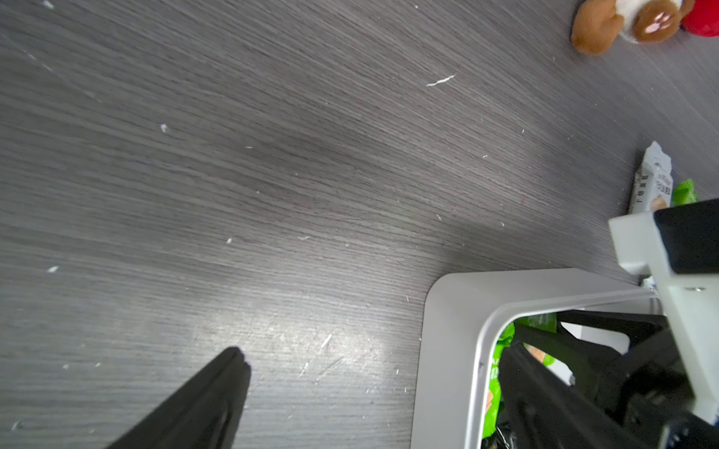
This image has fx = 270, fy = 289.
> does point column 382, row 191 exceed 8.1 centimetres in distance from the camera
Yes.
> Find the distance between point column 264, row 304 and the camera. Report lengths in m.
0.155 metres.
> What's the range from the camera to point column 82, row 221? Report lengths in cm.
12.1 centimetres.
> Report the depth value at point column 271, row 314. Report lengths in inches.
6.2 inches.
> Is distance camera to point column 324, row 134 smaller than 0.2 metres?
Yes.
